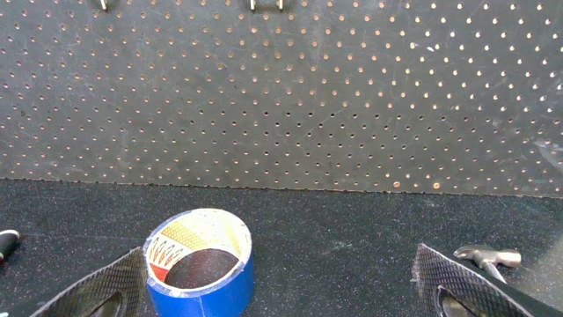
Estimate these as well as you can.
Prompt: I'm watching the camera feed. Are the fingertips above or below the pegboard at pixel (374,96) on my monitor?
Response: Below.

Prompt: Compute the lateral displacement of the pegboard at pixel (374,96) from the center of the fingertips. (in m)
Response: Right by 0.100 meters.

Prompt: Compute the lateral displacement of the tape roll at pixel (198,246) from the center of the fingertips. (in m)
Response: Left by 0.085 meters.

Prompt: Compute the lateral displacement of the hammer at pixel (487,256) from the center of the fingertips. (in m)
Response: Right by 0.194 meters.

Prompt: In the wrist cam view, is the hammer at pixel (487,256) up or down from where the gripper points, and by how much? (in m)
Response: Down by 0.134 meters.

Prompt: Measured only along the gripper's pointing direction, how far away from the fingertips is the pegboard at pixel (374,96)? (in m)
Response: 0.244 meters.

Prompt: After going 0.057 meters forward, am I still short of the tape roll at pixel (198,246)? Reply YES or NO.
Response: YES.

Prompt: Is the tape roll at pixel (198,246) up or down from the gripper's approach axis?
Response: Down.

